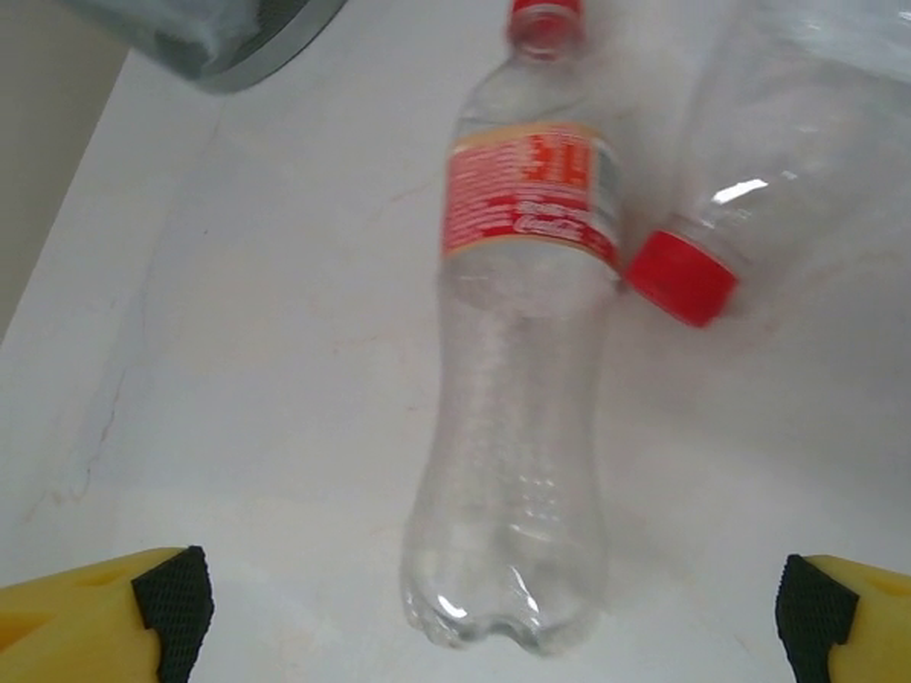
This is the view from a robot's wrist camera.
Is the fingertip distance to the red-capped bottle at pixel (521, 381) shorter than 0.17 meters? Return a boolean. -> true
